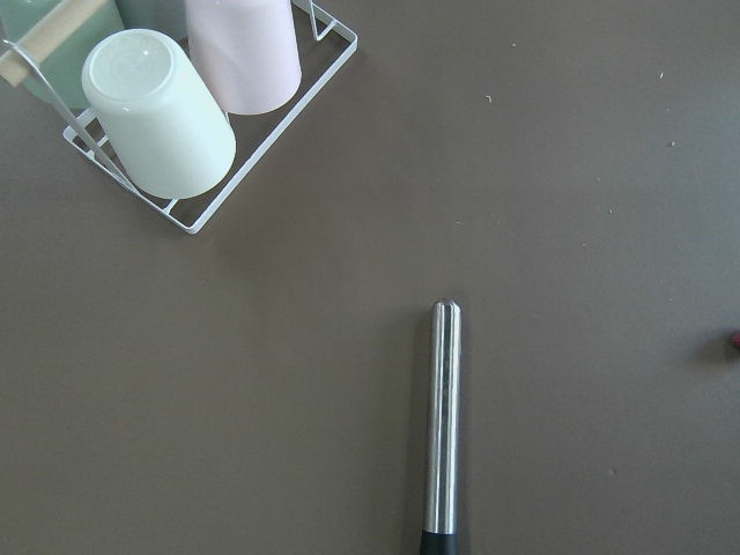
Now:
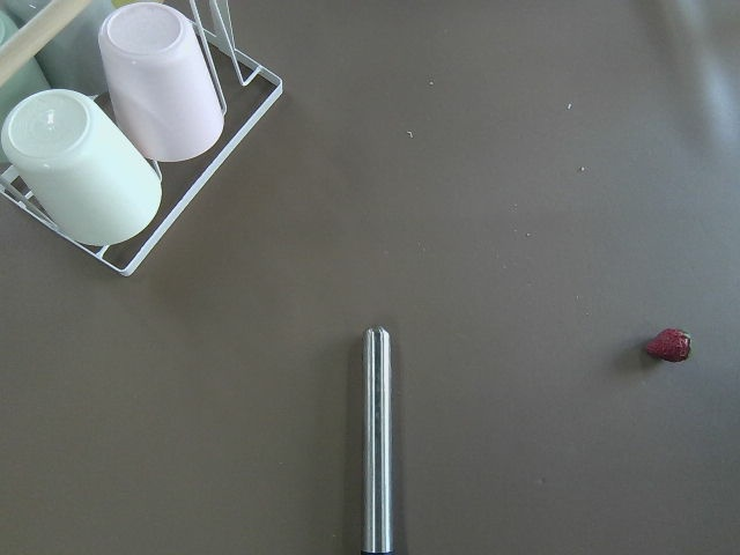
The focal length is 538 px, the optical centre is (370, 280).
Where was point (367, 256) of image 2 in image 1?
[438, 226]
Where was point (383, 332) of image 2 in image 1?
[453, 306]
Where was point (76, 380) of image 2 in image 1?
[139, 338]
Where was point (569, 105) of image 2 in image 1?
[661, 75]
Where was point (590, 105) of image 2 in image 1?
[684, 75]
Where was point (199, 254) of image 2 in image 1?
[265, 216]
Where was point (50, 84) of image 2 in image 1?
[125, 25]
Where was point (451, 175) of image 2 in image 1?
[531, 144]
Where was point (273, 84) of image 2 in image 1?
[347, 40]
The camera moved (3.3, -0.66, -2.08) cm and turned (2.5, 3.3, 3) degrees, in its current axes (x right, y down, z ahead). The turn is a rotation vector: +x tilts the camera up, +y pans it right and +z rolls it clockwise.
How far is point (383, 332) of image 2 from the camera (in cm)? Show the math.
Match in image 1: (453, 306)
Lens distortion: small
With the camera's turn undone = (453, 306) rotated by (-2.5, -3.3, -3) degrees = (424, 326)
Disparity in x = 424 - 383 = 41 px
Pixels from centre = 424 - 370 = 54 px
Depth = (focal length * move right - pixels from centre * move ahead) / disparity = (538 * 3.3 - 54 * (-2.08)) / 41 = (1775.4 - (-112.32)) / 41 = 1887.72 / 41 = 46.0 cm
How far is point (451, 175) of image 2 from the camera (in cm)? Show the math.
Match in image 1: (531, 144)
Lens distortion: small
With the camera's turn undone = (531, 144) rotated by (-2.5, -3.3, -3) degrees = (490, 163)
Disparity in x = 490 - 451 = 39 px
Pixels from centre = 490 - 370 = 120 px
Depth = (focal length * move right - pixels from centre * move ahead) / disparity = (538 * 3.3 - 120 * (-2.08)) / 39 = (1775.4 - (-249.6)) / 39 = 2025 / 39 = 51.9 cm
